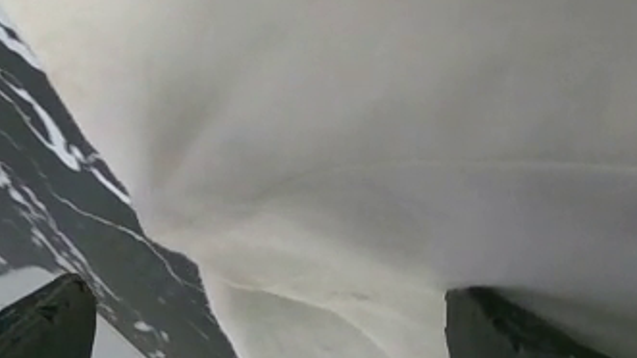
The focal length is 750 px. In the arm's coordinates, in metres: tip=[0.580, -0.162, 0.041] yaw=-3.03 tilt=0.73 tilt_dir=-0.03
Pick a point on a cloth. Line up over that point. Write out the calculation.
Cloth: at (412, 14)
Going straight down, the gripper lands at: (297, 269)
Offset right in the picture ≈ 0.012 m
Offset up in the picture ≈ 0.058 m
Picture right, in the arm's axes = (cos(yaw), sin(yaw)) = (cos(-3.03), sin(-3.03)) = (-0.994, -0.111)
Picture up, in the arm's axes = (-sin(yaw), cos(yaw)) = (0.111, -0.994)
Move = offset right × picture right + offset up × picture up = 0.012 × (-0.994, -0.111) + 0.058 × (0.111, -0.994) = (-0.005, -0.059) m
Target = tip + move = (0.580, -0.162) + (-0.005, -0.059) = (0.575, -0.221) m
Length of the move = √((-0.005)² + (-0.059)²) = 0.059 m
Lined up before moving (within 0.02 m)? 0.059 ≥ 0.02, so no
